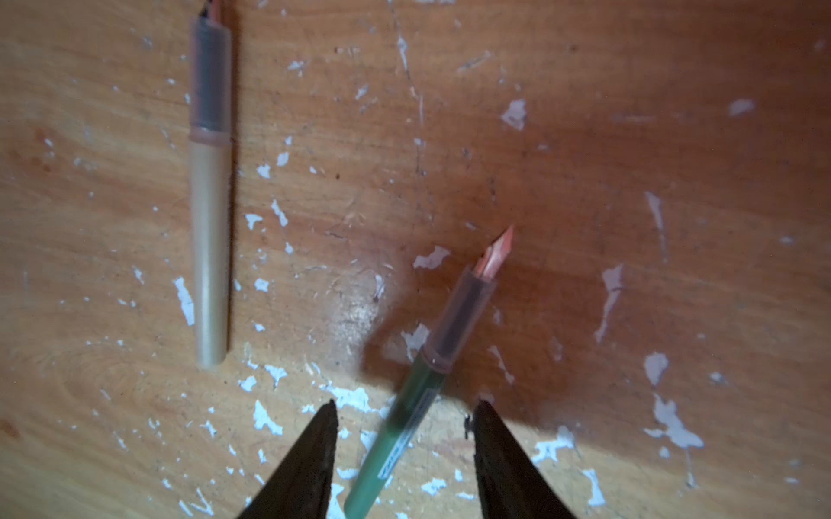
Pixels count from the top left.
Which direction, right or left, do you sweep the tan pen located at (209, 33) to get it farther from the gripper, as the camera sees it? Left.
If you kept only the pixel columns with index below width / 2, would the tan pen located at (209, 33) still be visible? Yes.
